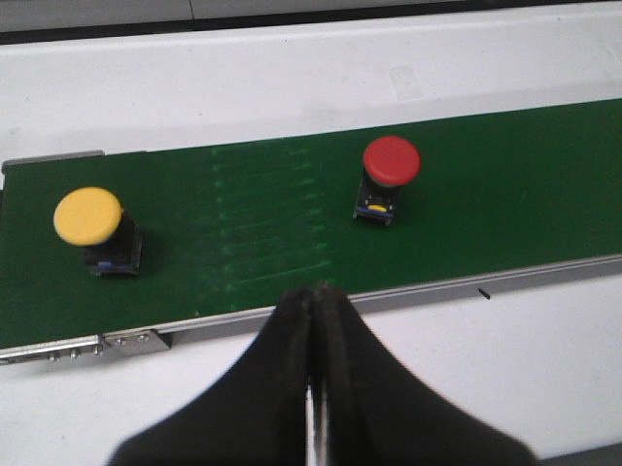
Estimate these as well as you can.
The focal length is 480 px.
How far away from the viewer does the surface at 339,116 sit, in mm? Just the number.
506
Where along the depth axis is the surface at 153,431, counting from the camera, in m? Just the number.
0.060
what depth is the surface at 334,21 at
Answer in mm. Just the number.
572
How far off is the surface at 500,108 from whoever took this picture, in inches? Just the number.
20.7
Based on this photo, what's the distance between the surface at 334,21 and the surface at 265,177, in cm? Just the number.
27.7
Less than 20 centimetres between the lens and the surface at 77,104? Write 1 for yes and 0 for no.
0
